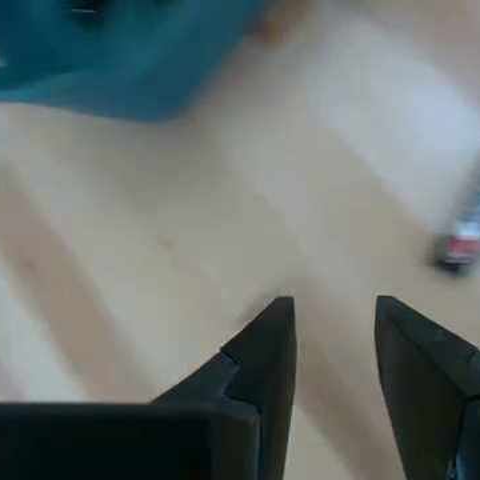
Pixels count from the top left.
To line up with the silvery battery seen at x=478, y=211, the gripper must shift right.
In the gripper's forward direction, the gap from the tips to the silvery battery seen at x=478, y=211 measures 0.06 metres.
